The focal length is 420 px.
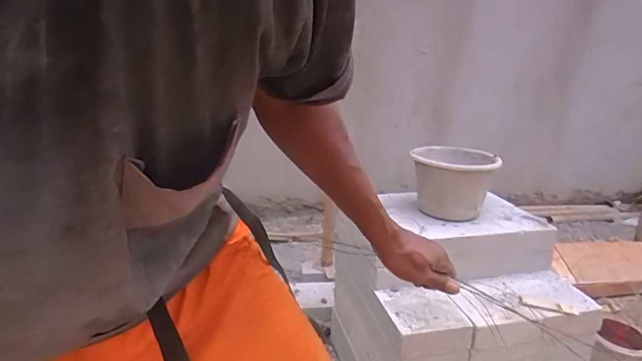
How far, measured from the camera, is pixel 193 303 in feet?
1.700

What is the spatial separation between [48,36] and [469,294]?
1149 millimetres

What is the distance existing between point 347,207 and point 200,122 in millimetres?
313

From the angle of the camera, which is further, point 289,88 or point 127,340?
point 127,340

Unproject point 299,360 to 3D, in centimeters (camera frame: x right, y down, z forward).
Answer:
(-2.7, 22.6, 52.9)

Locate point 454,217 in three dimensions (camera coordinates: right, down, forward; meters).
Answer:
(0.396, 0.111, 1.254)

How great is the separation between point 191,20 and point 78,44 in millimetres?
54

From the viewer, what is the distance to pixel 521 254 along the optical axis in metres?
1.292

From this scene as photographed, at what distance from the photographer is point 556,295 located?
3.891 feet

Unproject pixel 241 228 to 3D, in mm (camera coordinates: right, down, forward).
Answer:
(-111, 67, 590)

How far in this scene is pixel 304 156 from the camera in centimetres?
52.3

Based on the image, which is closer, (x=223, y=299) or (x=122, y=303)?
(x=122, y=303)

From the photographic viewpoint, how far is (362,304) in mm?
1303

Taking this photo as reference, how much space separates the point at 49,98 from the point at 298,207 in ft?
7.890

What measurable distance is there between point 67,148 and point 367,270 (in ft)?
3.575

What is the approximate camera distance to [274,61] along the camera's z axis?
0.257m

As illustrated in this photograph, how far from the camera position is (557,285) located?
1229 millimetres

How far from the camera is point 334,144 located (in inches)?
20.08

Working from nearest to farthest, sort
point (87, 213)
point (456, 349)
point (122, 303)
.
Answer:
1. point (87, 213)
2. point (122, 303)
3. point (456, 349)

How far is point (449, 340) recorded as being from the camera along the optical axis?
1058 millimetres

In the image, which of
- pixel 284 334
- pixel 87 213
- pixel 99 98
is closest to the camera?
pixel 99 98

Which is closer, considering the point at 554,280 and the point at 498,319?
the point at 498,319

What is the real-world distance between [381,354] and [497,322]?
31.5cm
